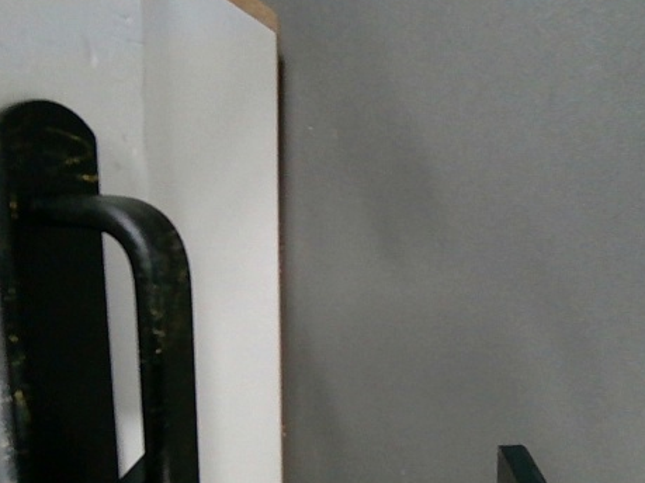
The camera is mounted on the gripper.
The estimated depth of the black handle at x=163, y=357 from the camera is 113 mm.
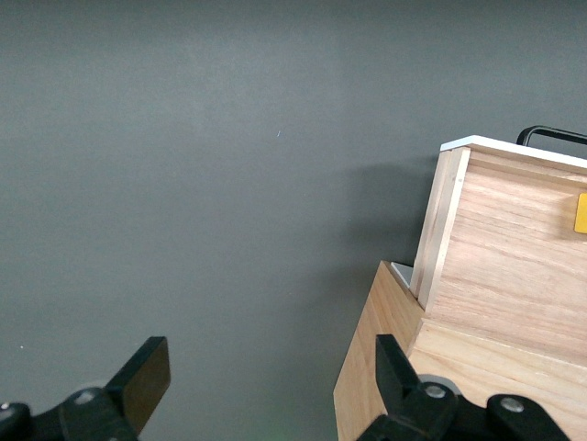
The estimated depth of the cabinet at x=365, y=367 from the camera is 495 mm.
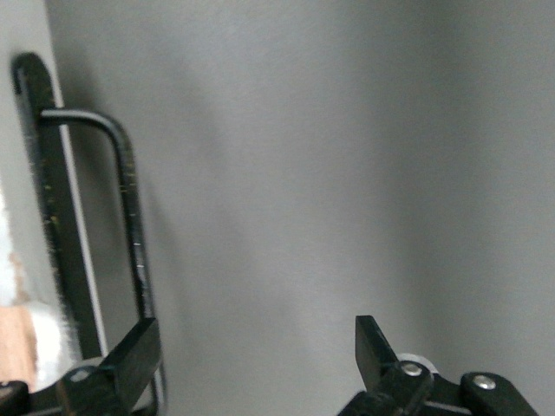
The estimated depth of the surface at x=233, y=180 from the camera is 283 mm.
